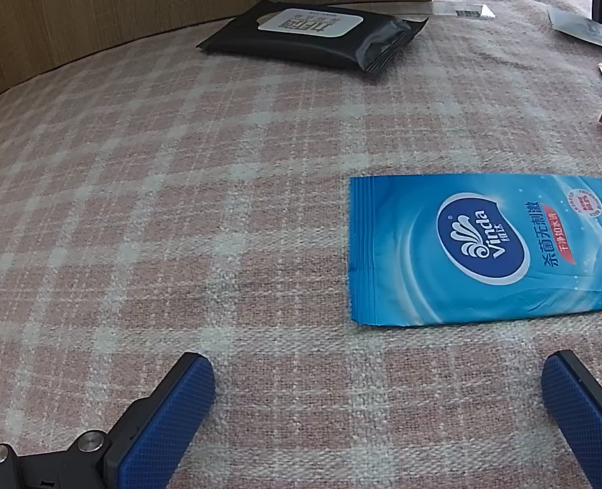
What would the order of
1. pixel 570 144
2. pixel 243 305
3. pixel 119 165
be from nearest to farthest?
pixel 243 305
pixel 570 144
pixel 119 165

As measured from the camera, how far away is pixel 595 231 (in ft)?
0.397

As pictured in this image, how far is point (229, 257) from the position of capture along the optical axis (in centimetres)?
14.5

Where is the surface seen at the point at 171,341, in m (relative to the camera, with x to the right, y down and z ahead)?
(-0.046, 0.033, 0.129)

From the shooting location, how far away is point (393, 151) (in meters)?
0.165

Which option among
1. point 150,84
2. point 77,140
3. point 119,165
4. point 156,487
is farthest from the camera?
point 150,84

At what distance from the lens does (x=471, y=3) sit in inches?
10.65

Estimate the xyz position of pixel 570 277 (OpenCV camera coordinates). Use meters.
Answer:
(0.093, 0.012, 0.113)

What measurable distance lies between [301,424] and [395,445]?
0.028 meters

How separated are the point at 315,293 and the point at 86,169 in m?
0.159

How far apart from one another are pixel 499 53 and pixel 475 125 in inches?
3.62

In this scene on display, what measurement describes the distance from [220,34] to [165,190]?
15.3 centimetres

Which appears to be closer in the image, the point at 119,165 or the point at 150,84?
the point at 119,165

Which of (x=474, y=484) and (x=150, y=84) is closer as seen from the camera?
(x=474, y=484)

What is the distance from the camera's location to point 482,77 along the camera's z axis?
19.4 cm

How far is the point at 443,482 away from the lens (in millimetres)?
88

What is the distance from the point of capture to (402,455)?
0.095 metres

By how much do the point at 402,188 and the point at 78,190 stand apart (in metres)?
0.168

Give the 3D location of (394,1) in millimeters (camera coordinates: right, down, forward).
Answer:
(70, -206, 279)

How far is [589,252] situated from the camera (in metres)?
0.117

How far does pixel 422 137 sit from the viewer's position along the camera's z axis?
16.8 centimetres

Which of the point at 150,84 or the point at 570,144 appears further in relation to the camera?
the point at 150,84

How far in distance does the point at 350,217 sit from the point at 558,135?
116 mm
